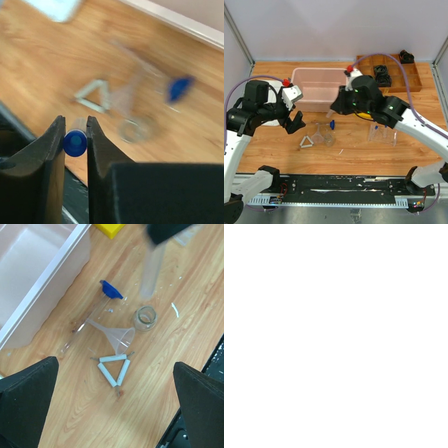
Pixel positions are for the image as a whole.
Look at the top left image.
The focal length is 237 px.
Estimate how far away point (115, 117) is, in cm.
44.0
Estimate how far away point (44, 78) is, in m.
0.531
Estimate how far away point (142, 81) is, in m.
0.423
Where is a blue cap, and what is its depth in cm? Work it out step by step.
Position in the image: (74, 142)
Edge pixels: (75, 129), (75, 156)
Size in pixels = 156 - 129 = 27 px
Actual size ~ 1.4 cm
Distance from the camera = focal length * actual size / size in pixels = 237 * 1.4 / 27 = 12.3 cm
